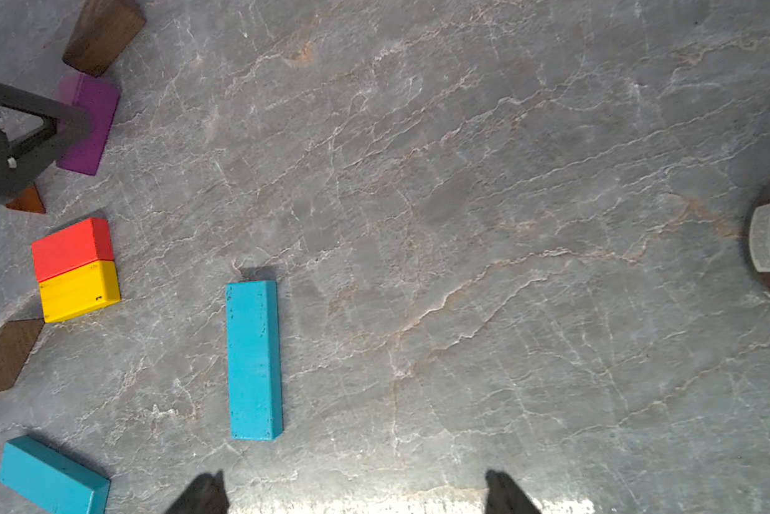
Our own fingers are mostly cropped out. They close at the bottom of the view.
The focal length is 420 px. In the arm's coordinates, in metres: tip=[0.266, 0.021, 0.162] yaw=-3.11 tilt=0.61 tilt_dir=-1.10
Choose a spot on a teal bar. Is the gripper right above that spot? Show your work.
Teal bar: at (251, 298)
Spot straight below the gripper: (422, 382)
Offset right in the picture ≈ -0.103 m
Offset up in the picture ≈ 0.045 m
Picture right, in the arm's axes = (cos(yaw), sin(yaw)) = (cos(-3.11), sin(-3.11)) = (-1.000, -0.032)
Picture up, in the arm's axes = (-sin(yaw), cos(yaw)) = (0.032, -1.000)
Move = offset right × picture right + offset up × picture up = -0.103 × (-1.000, -0.032) + 0.045 × (0.032, -1.000) = (0.104, -0.042) m
New position = tip + move = (0.266, 0.021) + (0.104, -0.042) = (0.370, -0.021) m
Distance to move = √(0.104² + (-0.042)²) = 0.112 m
Lined up (within 0.02 m)? 0.112 ≥ 0.02, so no
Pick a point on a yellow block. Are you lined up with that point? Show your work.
Yellow block: at (80, 290)
Spot straight below the gripper: (422, 382)
Offset right in the picture ≈ -0.238 m
Offset up in the picture ≈ 0.050 m
Picture right, in the arm's axes = (cos(yaw), sin(yaw)) = (cos(-3.11), sin(-3.11)) = (-1.000, -0.032)
Picture up, in the arm's axes = (-sin(yaw), cos(yaw)) = (0.032, -1.000)
Move = offset right × picture right + offset up × picture up = -0.238 × (-1.000, -0.032) + 0.050 × (0.032, -1.000) = (0.240, -0.042) m
New position = tip + move = (0.266, 0.021) + (0.240, -0.042) = (0.506, -0.021) m
Distance to move = √(0.240² + (-0.042)²) = 0.244 m
Lined up (within 0.02 m)? 0.244 ≥ 0.02, so no
